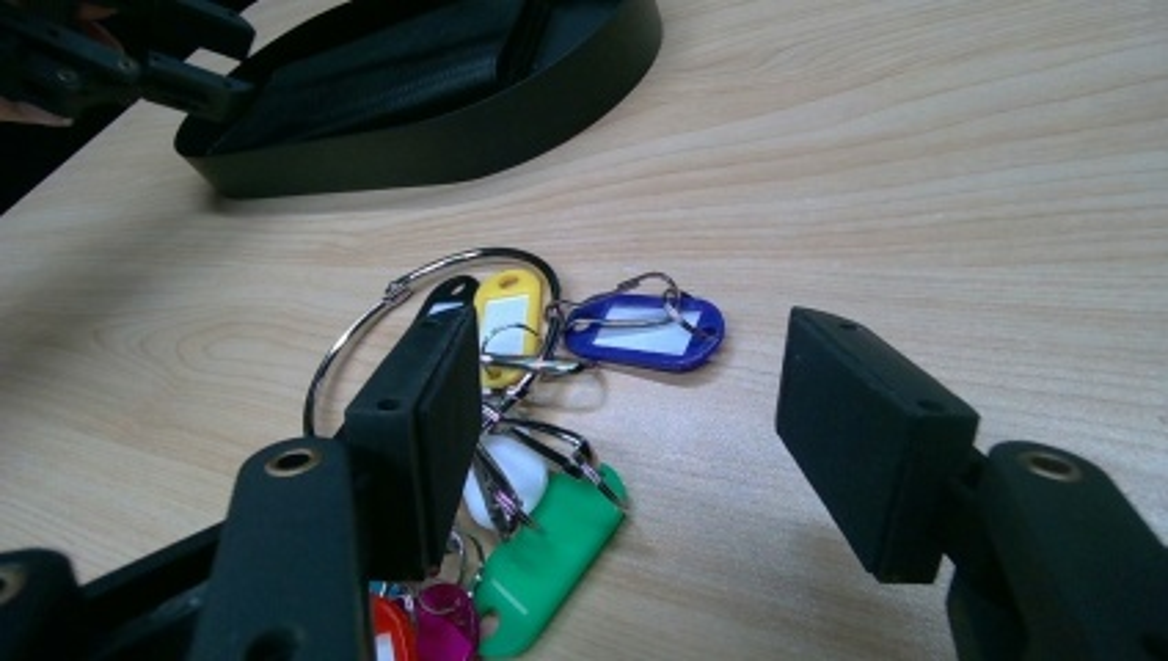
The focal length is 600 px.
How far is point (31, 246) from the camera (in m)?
0.41
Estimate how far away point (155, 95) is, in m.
0.26
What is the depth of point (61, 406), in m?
0.26
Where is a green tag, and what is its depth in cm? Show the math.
Pixel: (533, 571)
Endpoints: (504, 545), (568, 593)
Apparent size = √((568 - 504)² + (593 - 545)²) = 80 px
True size ≈ 1.8 cm
Depth = focal length · true size / apparent size = 600 · 1.8 / 80 = 13.5 cm
